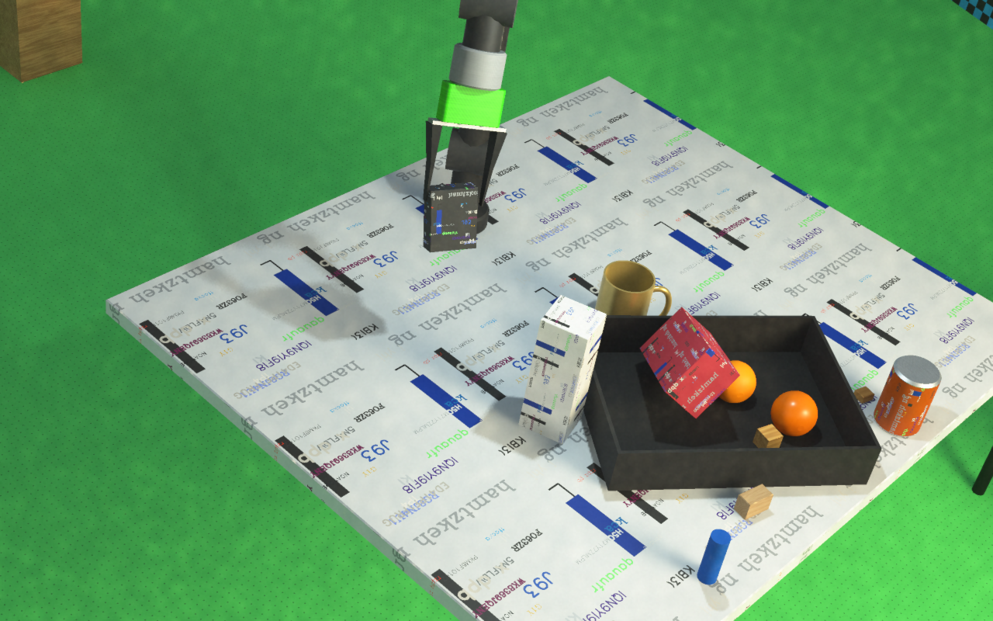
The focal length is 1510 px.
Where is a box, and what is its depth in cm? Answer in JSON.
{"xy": [451, 217], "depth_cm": 217.0}
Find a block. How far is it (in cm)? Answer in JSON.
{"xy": [863, 394], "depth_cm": 237.9}
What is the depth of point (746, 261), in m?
2.636
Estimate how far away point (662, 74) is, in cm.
449.2
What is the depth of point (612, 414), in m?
2.275
